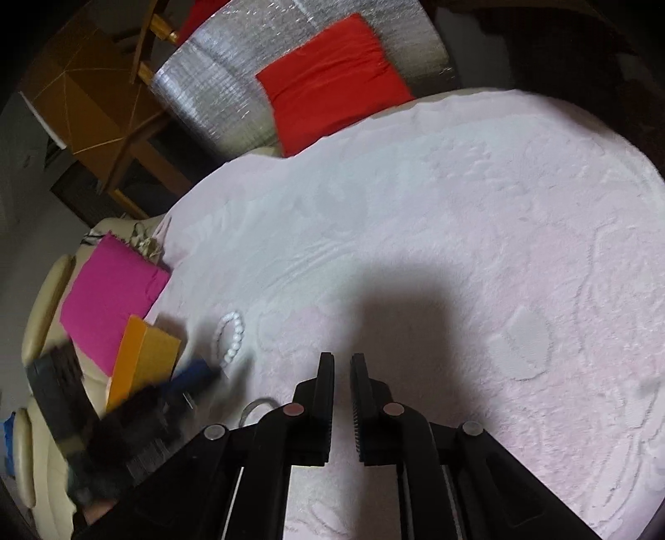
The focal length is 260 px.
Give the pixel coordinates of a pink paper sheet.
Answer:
[108, 295]

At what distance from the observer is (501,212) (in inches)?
6.84

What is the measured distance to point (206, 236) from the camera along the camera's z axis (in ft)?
1.809

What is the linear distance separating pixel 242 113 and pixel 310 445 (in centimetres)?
106.3

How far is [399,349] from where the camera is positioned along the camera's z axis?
0.166 meters

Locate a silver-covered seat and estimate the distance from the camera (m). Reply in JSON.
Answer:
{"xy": [216, 100], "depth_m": 0.688}

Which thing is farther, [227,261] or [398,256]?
[227,261]

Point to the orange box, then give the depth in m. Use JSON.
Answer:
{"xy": [141, 361], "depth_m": 0.271}

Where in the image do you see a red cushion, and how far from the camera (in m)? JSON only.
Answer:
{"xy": [333, 74], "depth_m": 0.505}

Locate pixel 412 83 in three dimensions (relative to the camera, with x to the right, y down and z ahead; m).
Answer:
(0.250, -0.682, 0.596)

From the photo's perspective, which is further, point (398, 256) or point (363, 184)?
point (363, 184)

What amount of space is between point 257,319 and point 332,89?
2.074 ft

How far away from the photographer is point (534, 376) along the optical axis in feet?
0.361

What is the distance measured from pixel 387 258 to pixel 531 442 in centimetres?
17.6

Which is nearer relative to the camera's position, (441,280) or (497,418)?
(497,418)

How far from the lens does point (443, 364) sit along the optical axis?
14.6 centimetres

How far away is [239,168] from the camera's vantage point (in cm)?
55.9

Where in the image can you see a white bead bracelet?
(230, 340)

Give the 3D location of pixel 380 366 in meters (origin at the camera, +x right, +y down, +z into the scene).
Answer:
(0.030, 0.050, 0.167)

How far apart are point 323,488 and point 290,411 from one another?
0.361ft

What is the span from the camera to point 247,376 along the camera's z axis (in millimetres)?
226

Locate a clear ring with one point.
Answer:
(257,404)

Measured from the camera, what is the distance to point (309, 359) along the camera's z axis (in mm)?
198
